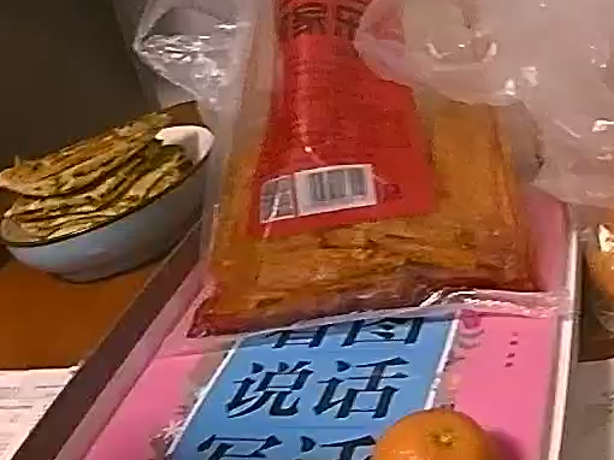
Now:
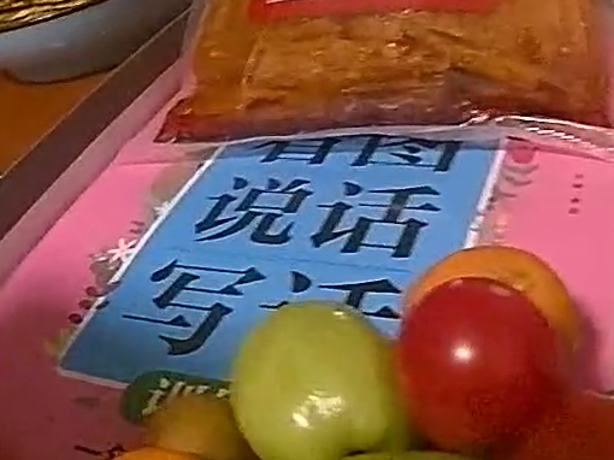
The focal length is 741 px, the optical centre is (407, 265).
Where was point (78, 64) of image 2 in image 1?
[114, 265]
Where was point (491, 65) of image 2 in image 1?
[437, 256]
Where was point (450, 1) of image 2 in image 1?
[400, 208]
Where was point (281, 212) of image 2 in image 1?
[290, 389]
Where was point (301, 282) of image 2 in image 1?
[308, 443]
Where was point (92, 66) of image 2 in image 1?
[126, 266]
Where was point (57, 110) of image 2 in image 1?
[102, 307]
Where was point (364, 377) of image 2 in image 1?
out of view
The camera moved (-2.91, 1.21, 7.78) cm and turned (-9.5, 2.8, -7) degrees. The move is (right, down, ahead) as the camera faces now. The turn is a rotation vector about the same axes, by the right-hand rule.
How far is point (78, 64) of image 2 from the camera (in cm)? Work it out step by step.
Match in image 1: (114, 265)
Lens distortion: too large to triangulate
Depth ≈ 39.5 cm
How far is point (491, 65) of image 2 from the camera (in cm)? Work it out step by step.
Match in image 1: (437, 256)
Lens distortion: small
Without the rotation = (437, 256) rotated by (9.5, -2.8, 7) degrees = (409, 134)
Disparity in x = 409 − 491 = -82 px
Pixels from centre = 409 − 407 = 2 px
Depth = (focal length × move right − pixels from centre × move ahead) ÷ disparity = (741 × (-2.91) − 2 × 7.78) ÷ (-82) = (-2156.31 − 15.56) ÷ (-82) = -2171.87 ÷ (-82) = 26.5 cm
